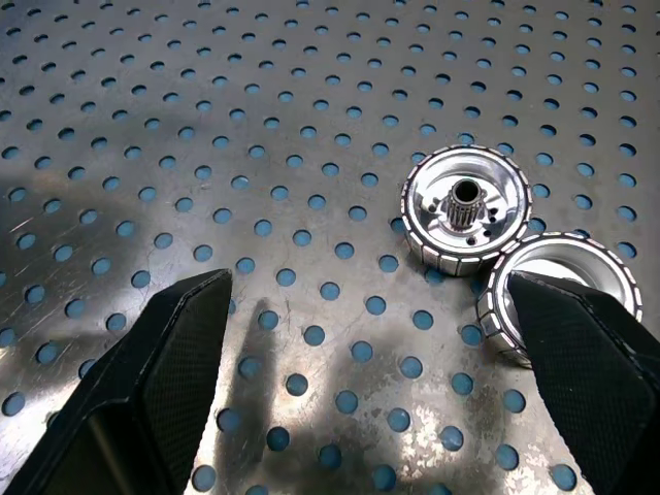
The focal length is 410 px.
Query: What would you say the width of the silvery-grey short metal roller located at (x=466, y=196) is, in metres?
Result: 0.044
